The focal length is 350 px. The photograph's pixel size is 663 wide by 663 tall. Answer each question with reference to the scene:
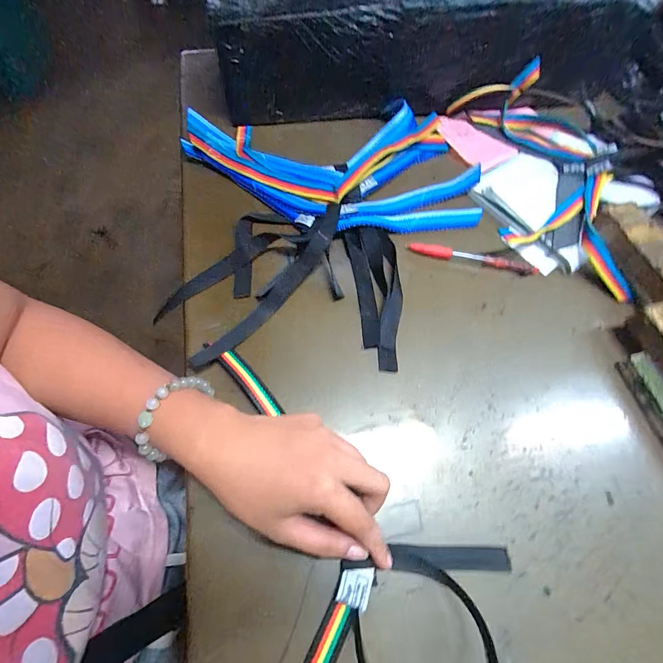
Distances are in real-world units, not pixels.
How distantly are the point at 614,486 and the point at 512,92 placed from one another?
0.460 metres

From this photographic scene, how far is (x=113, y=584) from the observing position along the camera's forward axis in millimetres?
292

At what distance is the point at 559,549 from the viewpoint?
0.252m

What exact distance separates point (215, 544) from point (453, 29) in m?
0.551

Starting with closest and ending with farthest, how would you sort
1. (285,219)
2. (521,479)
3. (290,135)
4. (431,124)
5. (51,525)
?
(51,525) → (521,479) → (285,219) → (431,124) → (290,135)

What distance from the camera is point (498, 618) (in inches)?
9.30

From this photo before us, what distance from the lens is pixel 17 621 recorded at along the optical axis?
0.635ft

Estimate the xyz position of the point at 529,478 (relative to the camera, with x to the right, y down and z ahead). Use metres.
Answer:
(0.156, 0.116, 0.274)

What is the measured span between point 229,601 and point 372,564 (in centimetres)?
10.1

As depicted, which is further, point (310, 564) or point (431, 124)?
point (431, 124)

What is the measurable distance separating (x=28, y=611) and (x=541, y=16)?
683mm

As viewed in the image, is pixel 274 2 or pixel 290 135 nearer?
pixel 274 2

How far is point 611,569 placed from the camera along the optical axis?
0.811ft

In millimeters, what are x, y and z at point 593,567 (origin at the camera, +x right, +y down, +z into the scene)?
(186, 168, 248)

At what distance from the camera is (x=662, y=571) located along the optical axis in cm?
24.7

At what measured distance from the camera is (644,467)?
0.922ft

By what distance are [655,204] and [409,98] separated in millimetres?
312

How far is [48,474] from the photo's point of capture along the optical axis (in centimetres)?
21.7

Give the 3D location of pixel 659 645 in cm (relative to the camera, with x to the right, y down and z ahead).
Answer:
(21.7, 20.8, 23.0)

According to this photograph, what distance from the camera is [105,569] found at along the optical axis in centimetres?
29.2

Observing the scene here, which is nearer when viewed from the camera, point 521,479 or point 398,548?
point 398,548

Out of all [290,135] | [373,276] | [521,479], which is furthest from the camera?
[290,135]
